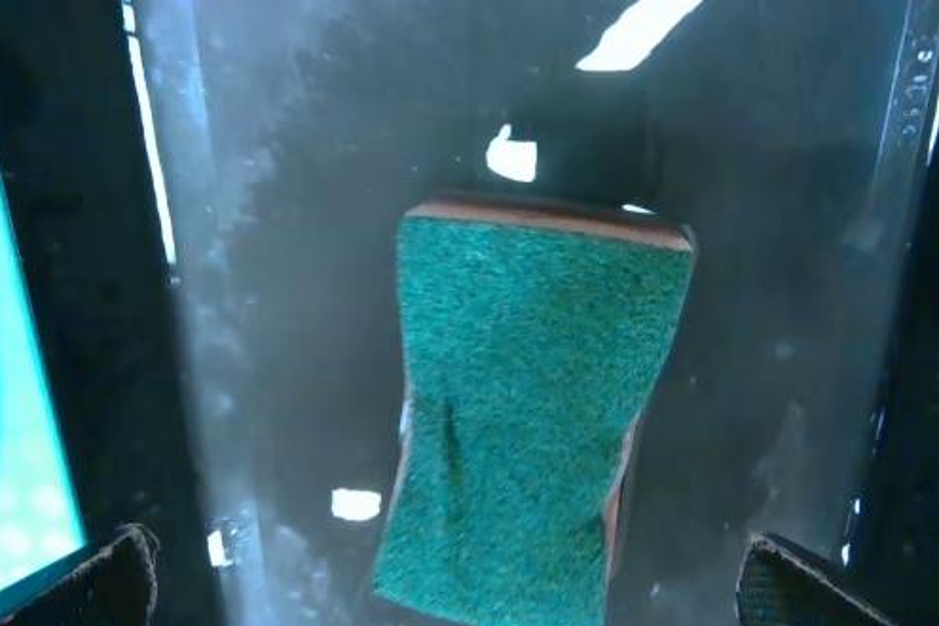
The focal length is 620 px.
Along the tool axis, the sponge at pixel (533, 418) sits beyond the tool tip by 3.4 centimeters.
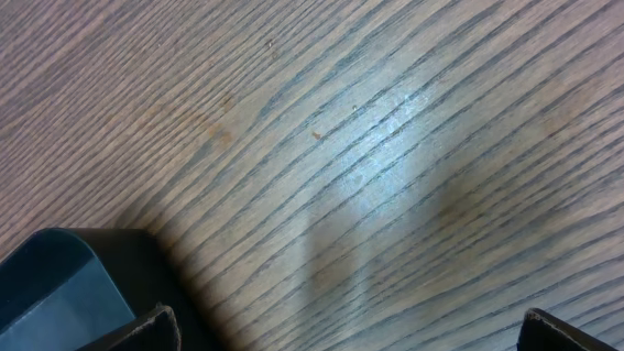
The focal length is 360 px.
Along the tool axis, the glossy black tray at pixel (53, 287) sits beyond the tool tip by 9.2 centimeters.
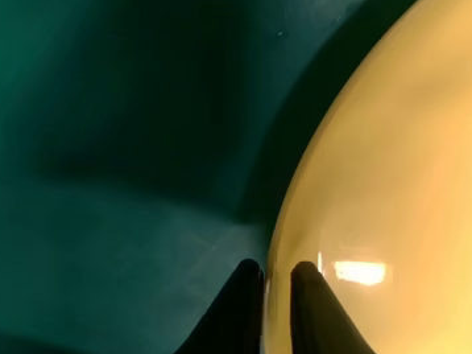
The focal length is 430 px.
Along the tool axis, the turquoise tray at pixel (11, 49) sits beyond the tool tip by 1.9 centimeters.
